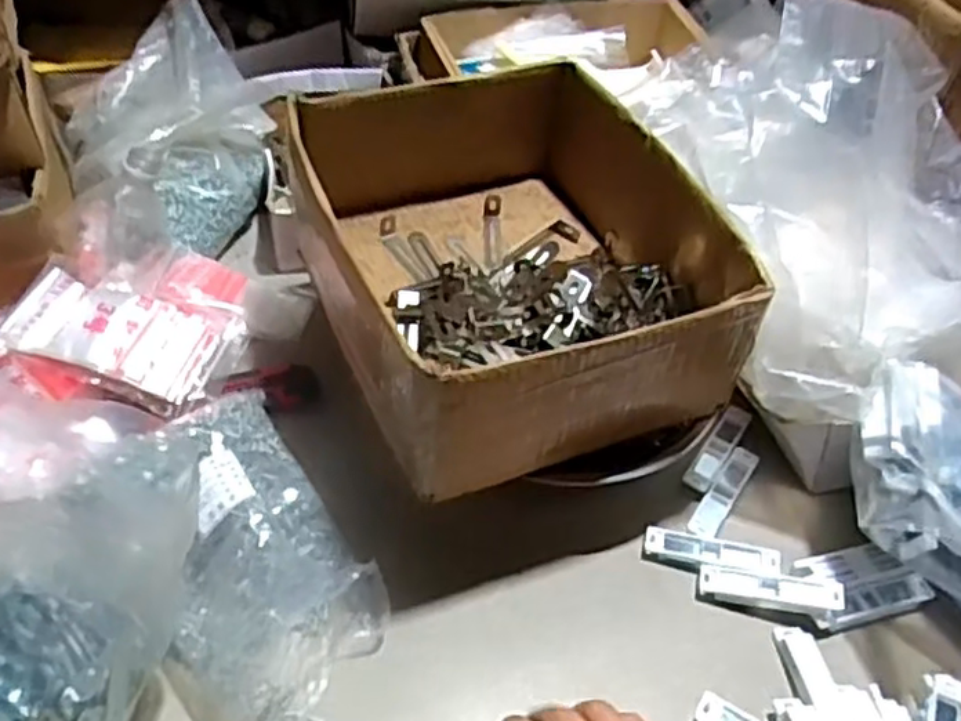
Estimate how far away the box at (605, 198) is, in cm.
64.8
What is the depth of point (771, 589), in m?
0.610
